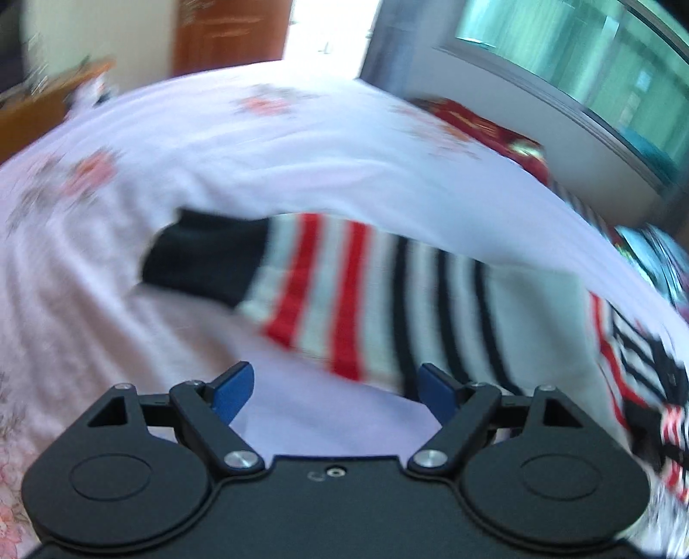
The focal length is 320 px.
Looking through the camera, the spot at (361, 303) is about 0.19 meters away.
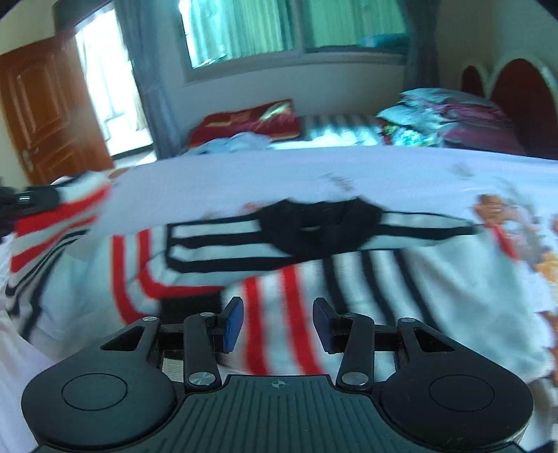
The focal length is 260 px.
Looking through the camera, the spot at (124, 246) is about 0.30 meters away.
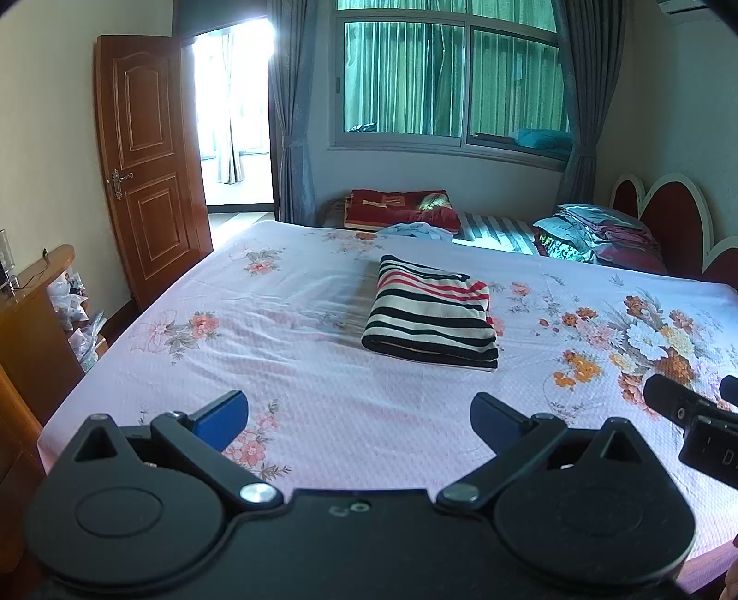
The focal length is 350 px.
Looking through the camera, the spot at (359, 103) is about 2.03 meters away.
